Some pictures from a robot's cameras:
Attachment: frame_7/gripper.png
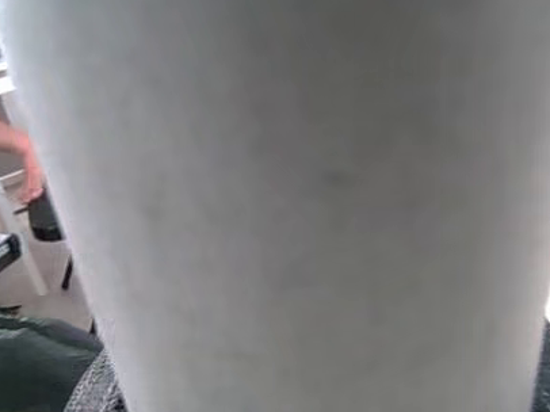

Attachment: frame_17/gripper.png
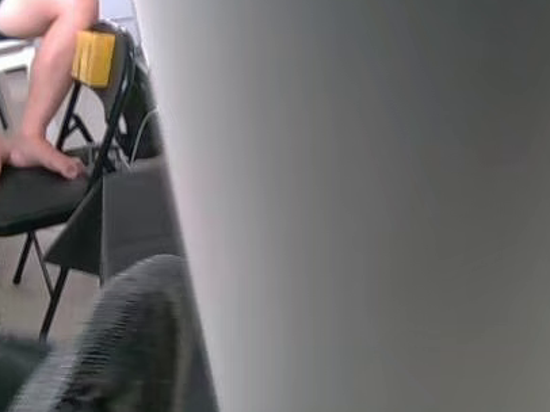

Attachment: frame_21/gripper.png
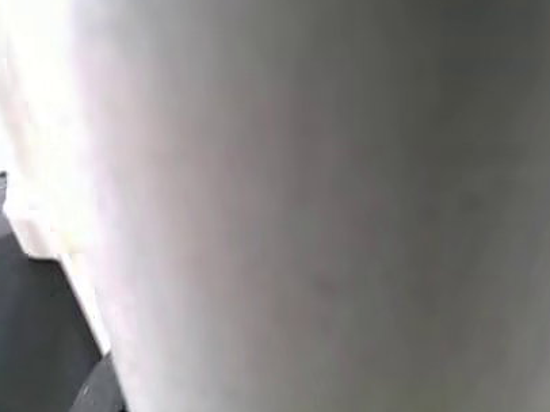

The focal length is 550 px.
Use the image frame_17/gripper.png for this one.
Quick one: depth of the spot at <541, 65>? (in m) 0.041
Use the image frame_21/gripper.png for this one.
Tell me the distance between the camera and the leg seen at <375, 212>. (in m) 0.044
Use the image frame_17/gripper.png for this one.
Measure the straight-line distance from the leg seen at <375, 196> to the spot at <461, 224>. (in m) 0.008
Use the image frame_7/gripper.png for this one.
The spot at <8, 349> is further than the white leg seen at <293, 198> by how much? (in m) 0.140
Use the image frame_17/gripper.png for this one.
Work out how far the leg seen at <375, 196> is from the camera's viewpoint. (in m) 0.045
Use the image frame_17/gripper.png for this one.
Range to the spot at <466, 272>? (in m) 0.048
